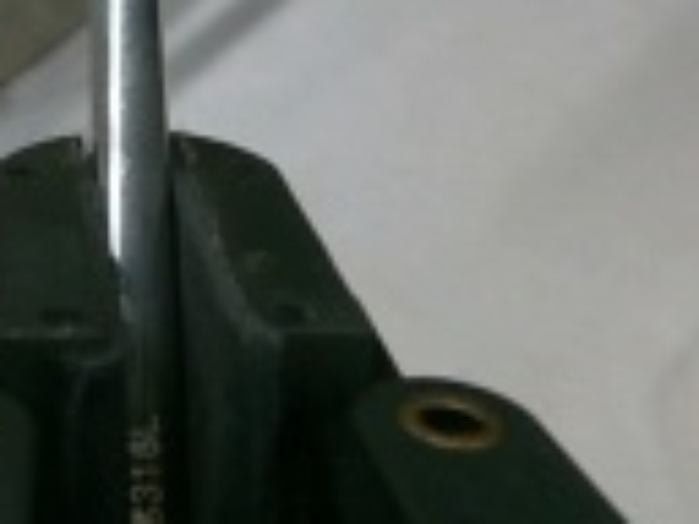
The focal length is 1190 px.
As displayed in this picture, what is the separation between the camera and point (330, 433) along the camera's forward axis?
7.7 cm

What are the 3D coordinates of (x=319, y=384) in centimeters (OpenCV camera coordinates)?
(-0.2, 0.8, 7.9)

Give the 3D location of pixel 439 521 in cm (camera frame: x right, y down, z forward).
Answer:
(0.4, 1.3, 6.6)

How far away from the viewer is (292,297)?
0.267 ft

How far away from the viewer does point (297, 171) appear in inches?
9.30

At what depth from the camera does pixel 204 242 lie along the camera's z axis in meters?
0.089

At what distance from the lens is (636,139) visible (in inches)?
9.93

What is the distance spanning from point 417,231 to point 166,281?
14.0 centimetres

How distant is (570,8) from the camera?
267mm

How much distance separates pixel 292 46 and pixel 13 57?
0.059 meters

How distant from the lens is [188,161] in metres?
0.103

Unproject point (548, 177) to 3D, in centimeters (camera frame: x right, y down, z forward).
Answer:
(3.6, -1.7, 24.5)

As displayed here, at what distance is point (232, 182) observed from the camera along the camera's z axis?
98mm

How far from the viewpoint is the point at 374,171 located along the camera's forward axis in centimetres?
23.9
